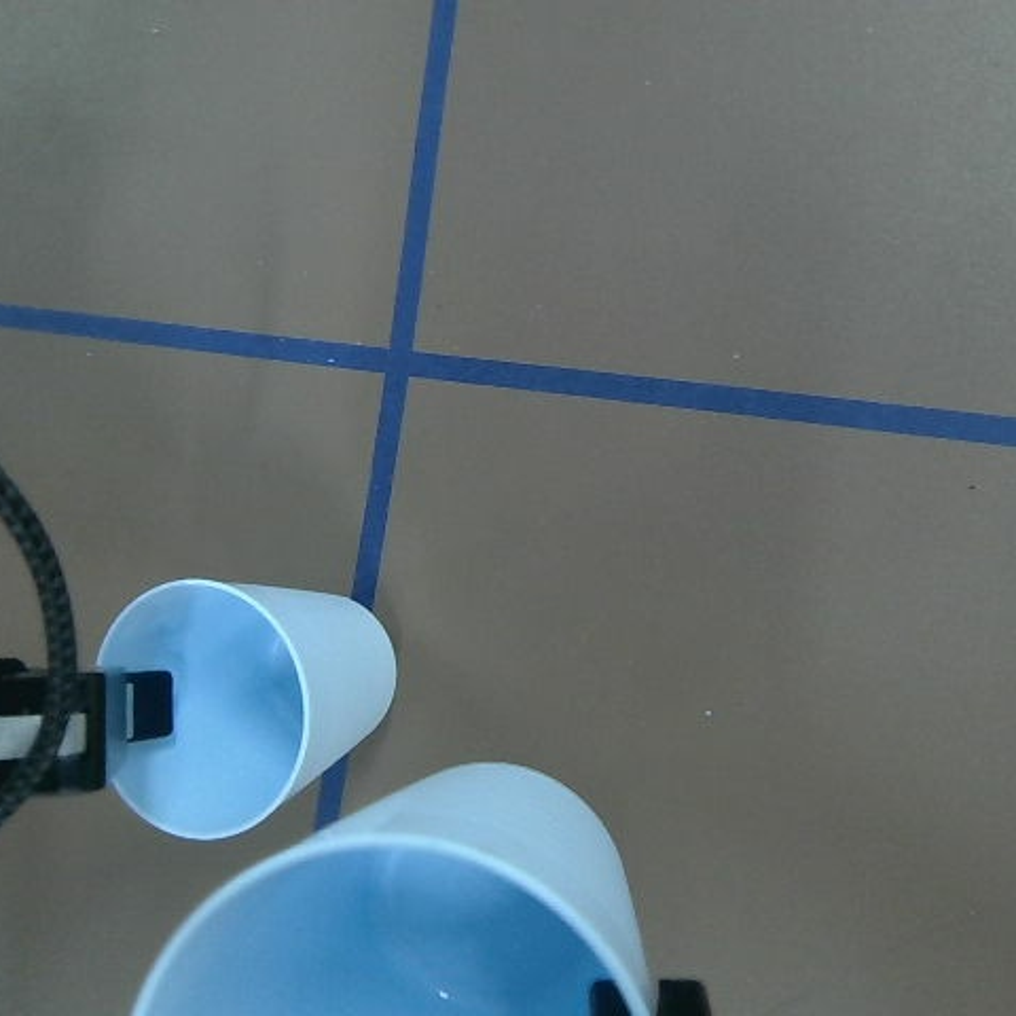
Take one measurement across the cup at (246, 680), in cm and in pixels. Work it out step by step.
Physical span ≈ 7.3 cm
Endpoints: (246, 585), (246, 828)
Span in pixels = 828 - 585 = 243 px
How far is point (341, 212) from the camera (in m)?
0.393
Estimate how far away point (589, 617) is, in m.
0.365
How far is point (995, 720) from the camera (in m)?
0.334
